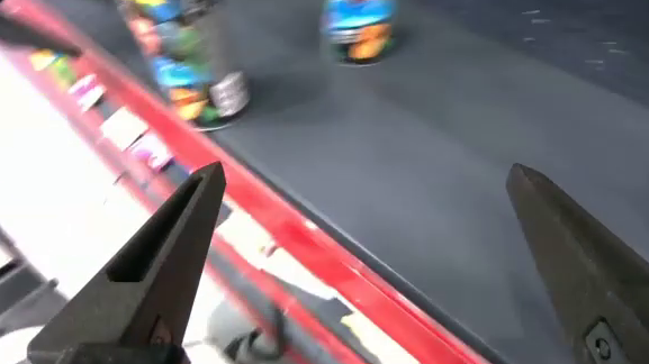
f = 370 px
<question>Report the depth value at the point at (457,271).</question>
<answer>About 25.1 cm.</answer>
<question>How far do you reckon the point at (44,291) is from the point at (619,178)?</question>
<answer>~56.8 cm</answer>
<question>Identify whichever of the point at (417,85) and the point at (177,38) lies farther from the camera.</question>
<answer>The point at (417,85) lies farther out.</answer>
<question>which is deeper the point at (225,338) or the point at (44,291)</question>
<answer>The farther one is the point at (225,338).</answer>
<question>Please tell me whether the point at (619,178) or the point at (45,298) is farther from the camera.</question>
<answer>The point at (45,298), by depth.</answer>
<question>Q: distance between the point at (457,271) and the point at (45,298)?</question>
<answer>42.0 cm or so.</answer>
